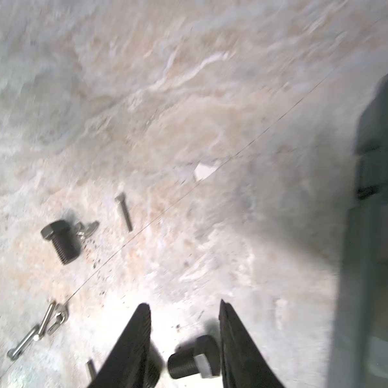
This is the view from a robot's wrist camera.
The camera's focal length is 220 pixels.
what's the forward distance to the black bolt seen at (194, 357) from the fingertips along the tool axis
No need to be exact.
0.03 meters
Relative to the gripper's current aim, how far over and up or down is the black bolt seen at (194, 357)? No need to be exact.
0.01 meters to the right, then 0.09 meters down
